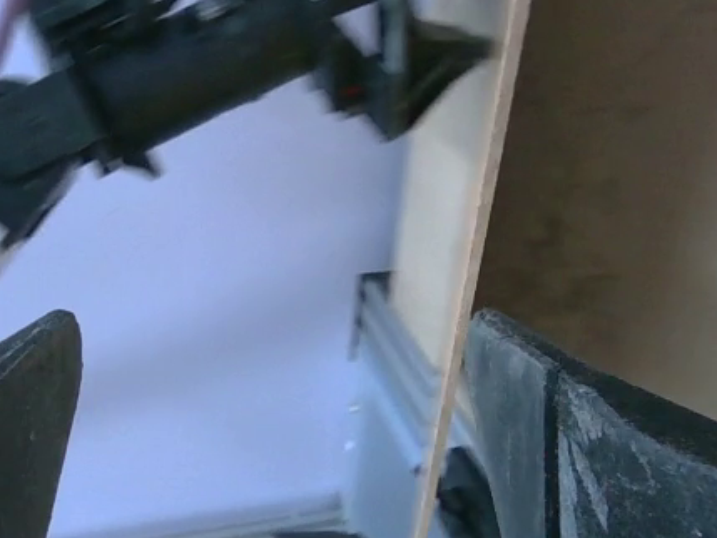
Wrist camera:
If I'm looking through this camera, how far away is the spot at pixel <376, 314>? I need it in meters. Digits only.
0.638

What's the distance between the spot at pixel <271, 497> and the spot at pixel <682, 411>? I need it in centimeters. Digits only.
70.1

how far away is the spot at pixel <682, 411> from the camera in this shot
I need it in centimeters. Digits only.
9.9

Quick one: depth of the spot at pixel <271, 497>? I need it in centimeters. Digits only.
75.1

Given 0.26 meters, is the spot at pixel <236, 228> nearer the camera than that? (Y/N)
N

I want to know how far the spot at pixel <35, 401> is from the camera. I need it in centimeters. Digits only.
11.5

